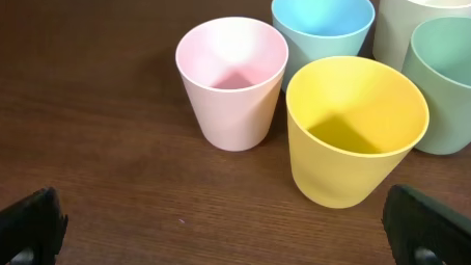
Q: would 4 inches of forward travel leave the gripper short of the pink cup near x=231, y=52
A: yes
Q: What's the distance from the claw tips to the pale yellow-green cup near x=356, y=104, in inches?
A: 6 inches
Q: Is the blue cup near x=324, y=12 found on the right side of the jaws from the camera's view?
A: yes
Q: How far is it, along the gripper's heading, from the fingertips to the blue cup near x=324, y=12, in inches?
A: 9 inches
